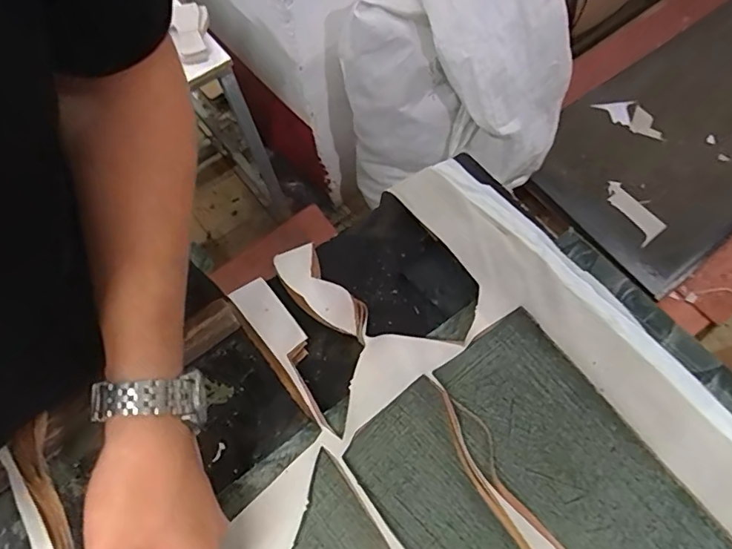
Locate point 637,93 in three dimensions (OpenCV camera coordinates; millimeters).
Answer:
(1148, -762, 2036)

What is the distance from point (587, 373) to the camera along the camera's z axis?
38.0 cm

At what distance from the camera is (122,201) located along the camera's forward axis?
32.1 cm

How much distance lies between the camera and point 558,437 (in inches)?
14.40

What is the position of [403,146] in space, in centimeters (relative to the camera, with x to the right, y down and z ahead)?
(9.3, -31.4, 122.1)

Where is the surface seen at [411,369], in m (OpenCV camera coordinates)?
(0.036, 0.073, 0.385)

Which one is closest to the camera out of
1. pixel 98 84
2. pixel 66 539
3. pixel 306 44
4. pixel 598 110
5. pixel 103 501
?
pixel 103 501

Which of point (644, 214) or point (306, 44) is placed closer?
point (306, 44)

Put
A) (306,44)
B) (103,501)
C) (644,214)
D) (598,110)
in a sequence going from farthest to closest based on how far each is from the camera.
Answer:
(598,110)
(644,214)
(306,44)
(103,501)

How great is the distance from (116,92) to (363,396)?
0.266 metres

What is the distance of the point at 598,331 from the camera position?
1.265 feet

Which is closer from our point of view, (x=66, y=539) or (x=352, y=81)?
(x=66, y=539)

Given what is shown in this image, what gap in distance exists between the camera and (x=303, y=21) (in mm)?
1089

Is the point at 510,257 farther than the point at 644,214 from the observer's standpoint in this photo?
No

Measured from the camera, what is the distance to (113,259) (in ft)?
1.043

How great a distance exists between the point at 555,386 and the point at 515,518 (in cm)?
10.1

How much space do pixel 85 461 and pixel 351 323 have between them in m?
0.237

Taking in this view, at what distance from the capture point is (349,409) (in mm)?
381

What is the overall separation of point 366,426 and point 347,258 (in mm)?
156

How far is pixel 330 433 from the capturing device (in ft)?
1.233

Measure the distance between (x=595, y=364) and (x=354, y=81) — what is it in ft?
3.050

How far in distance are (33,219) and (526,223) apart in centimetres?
39.3

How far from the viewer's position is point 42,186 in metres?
0.381
